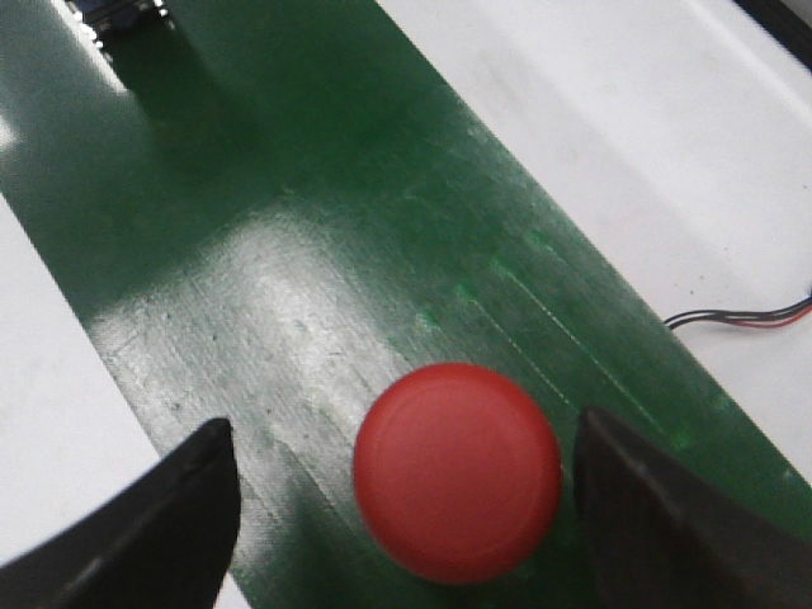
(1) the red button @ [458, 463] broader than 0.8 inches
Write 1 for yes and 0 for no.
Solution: 1
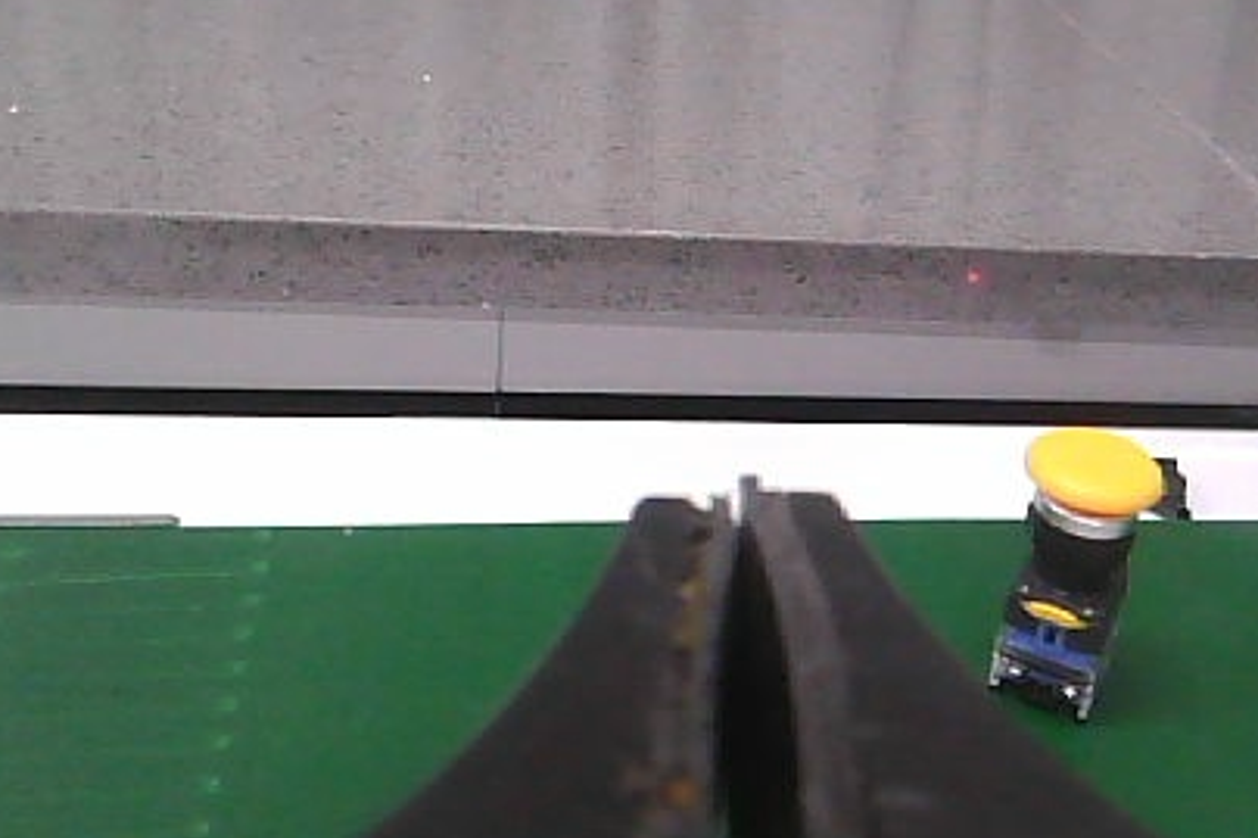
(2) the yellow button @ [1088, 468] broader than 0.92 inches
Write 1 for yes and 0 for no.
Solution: 1
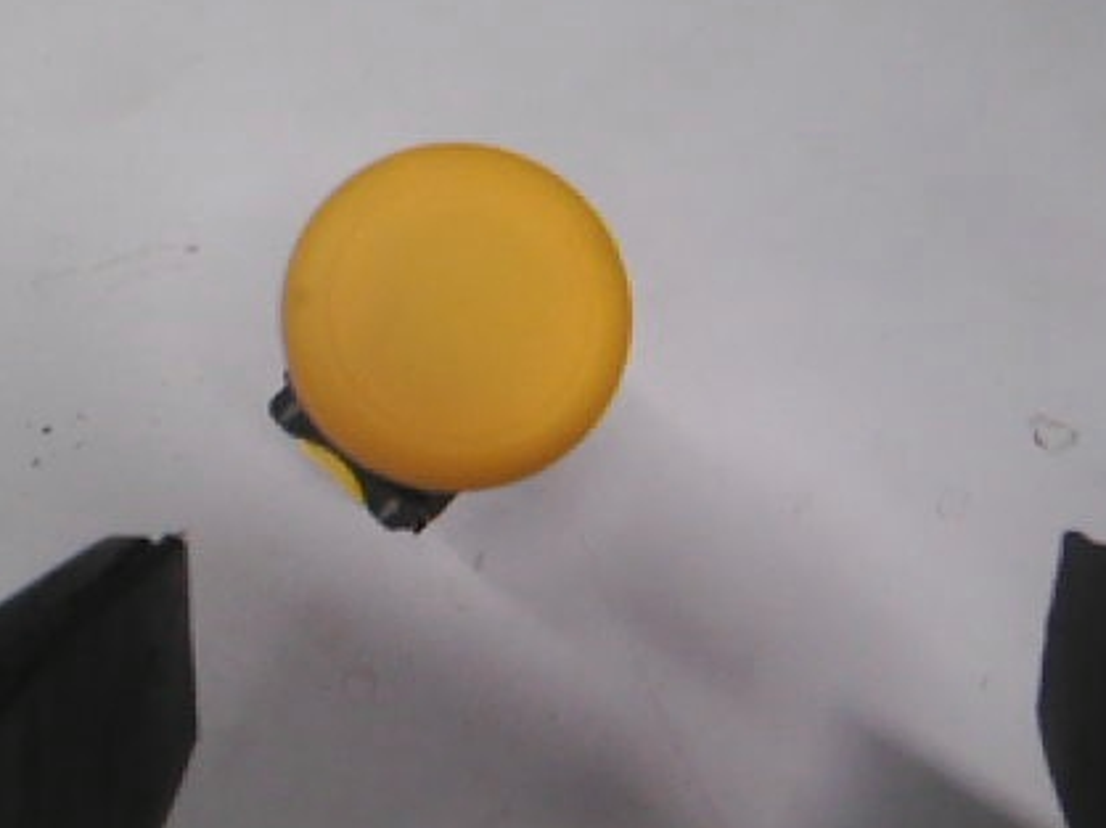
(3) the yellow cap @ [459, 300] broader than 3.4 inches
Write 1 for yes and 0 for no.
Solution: 0
